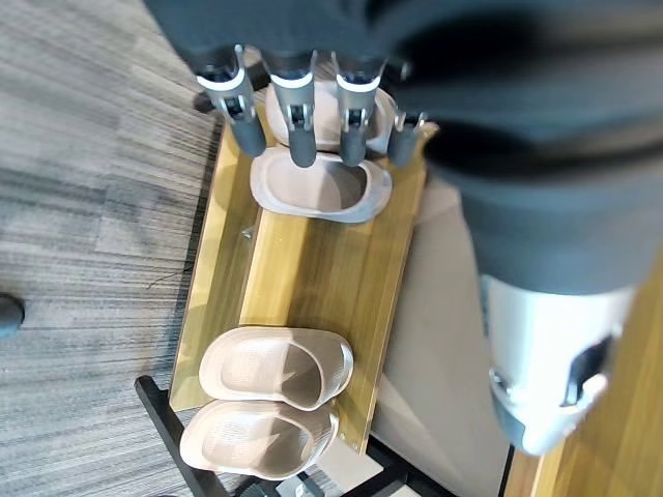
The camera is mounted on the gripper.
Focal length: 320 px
Operator: If I'm looking through this camera, how far away is the point at (535, 345), in cm? Reply in plain English.
Robot: Seen from the camera, the point at (535, 345) lies at a depth of 9.0 cm.
Operator: What's the camera's distance to the point at (503, 90), in cm? Reply in plain English.
Robot: The point at (503, 90) sits 5.0 cm from the camera.
Operator: Find how much deeper the point at (199, 149) is than the point at (249, 114) in this image. Give it in cm. Reply in plain English.
Robot: With the point at (249, 114) set to zero depth, the point at (199, 149) sits at 51.8 cm.
